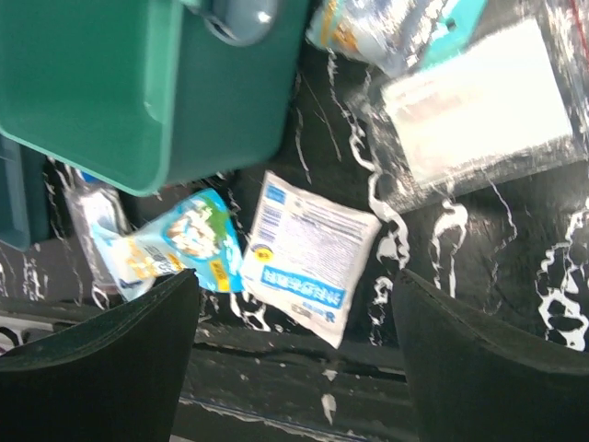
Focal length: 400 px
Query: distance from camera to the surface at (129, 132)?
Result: It's about 31.2 cm away.
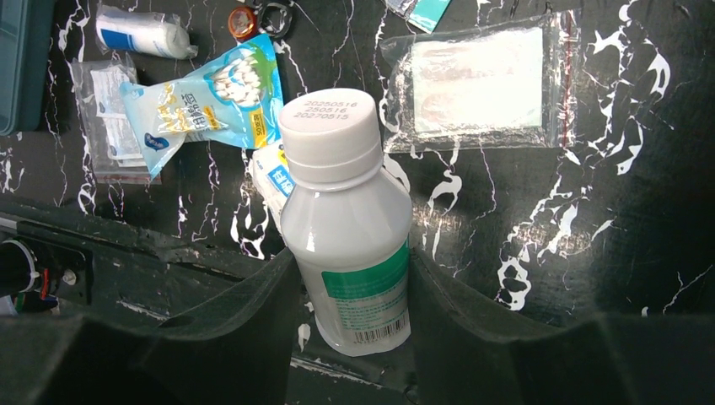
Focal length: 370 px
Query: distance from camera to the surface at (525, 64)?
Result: It's about 25.1 cm away.
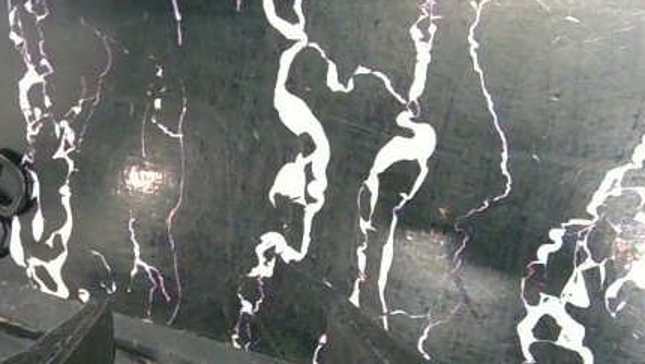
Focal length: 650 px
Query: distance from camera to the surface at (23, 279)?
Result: It's about 32.2 cm away.
